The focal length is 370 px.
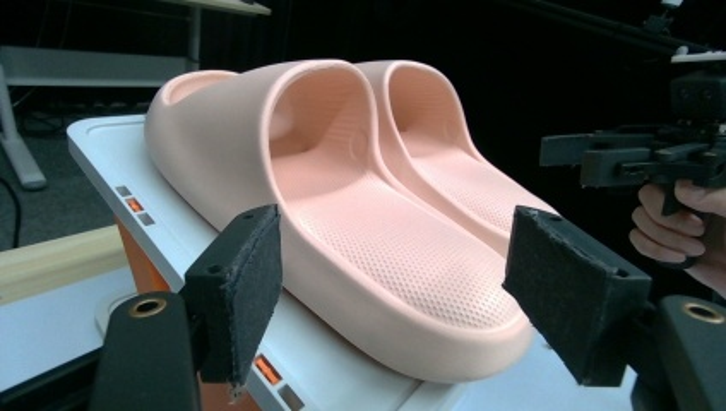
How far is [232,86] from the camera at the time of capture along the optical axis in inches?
7.14

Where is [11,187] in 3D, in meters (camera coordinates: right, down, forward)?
(-1.270, -0.066, 1.333)

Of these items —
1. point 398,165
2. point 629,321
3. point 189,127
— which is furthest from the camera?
point 398,165

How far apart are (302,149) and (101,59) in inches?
73.76

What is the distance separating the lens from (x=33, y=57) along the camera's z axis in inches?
57.47

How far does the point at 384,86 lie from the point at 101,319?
0.285m

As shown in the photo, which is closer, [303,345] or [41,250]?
[303,345]

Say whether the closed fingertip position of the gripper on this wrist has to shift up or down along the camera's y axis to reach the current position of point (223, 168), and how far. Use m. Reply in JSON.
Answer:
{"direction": "up", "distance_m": 0.024}

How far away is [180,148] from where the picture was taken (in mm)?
187

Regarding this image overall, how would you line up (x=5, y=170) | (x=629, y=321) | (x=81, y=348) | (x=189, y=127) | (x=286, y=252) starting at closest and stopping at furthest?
1. (x=629, y=321)
2. (x=286, y=252)
3. (x=189, y=127)
4. (x=81, y=348)
5. (x=5, y=170)

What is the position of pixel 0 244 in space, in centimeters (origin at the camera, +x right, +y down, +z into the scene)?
(-111.0, 11.7, 113.3)

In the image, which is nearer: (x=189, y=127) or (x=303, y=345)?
(x=303, y=345)

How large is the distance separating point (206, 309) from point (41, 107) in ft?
7.720

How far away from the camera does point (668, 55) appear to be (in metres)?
0.962

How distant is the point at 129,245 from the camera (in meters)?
0.189

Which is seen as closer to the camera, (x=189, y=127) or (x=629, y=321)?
(x=629, y=321)

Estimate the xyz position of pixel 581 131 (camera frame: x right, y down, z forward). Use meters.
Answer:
(0.673, -0.231, 1.140)

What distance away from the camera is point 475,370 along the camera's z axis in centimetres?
12.7

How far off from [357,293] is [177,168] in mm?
117

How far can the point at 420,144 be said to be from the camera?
11.68 inches

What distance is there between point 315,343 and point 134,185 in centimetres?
12.8

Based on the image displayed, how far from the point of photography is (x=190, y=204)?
0.188 meters

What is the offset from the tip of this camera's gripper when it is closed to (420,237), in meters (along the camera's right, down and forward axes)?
(0.016, 0.006, 0.050)

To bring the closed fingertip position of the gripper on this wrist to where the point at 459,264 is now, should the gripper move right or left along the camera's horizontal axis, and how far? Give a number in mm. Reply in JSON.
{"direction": "right", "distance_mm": 29}

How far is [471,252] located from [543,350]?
0.341 m

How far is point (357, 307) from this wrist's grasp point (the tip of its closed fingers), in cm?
3.9

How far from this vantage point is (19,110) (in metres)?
1.698
